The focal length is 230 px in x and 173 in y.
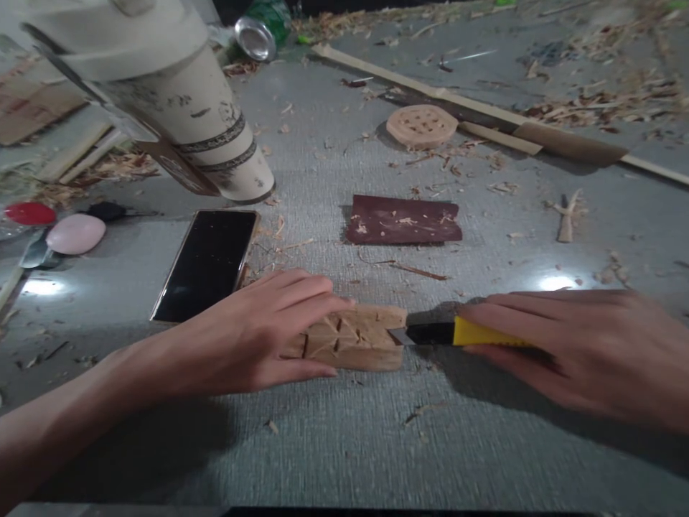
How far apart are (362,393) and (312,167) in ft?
1.062

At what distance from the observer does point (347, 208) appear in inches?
10.24

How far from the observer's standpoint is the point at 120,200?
27.8 cm

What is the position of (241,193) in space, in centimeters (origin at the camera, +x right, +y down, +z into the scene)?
(-11.1, -9.4, 24.0)

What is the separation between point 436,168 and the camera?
27.6cm

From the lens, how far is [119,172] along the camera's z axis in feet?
0.968

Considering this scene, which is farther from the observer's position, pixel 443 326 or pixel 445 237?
pixel 445 237

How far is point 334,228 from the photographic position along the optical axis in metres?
0.251

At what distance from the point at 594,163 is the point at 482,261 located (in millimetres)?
207

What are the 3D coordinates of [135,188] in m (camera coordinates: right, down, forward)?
(-0.274, -0.122, 0.286)

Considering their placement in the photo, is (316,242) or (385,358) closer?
(385,358)

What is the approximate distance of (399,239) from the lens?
230 millimetres

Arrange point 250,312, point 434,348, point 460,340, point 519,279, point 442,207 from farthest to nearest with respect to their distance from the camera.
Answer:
1. point 442,207
2. point 519,279
3. point 434,348
4. point 460,340
5. point 250,312

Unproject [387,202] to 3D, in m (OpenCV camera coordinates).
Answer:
(0.046, -0.081, 0.246)

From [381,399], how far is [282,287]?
0.145 metres

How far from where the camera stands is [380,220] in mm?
247

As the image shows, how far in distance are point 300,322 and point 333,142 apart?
12.00 inches

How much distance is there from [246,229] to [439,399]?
270mm

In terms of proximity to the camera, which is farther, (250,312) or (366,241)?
(366,241)

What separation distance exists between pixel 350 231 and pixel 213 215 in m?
0.158

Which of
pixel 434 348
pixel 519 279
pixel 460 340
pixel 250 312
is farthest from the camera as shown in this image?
pixel 519 279

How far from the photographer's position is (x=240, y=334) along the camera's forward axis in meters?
0.140

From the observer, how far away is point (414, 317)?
211mm
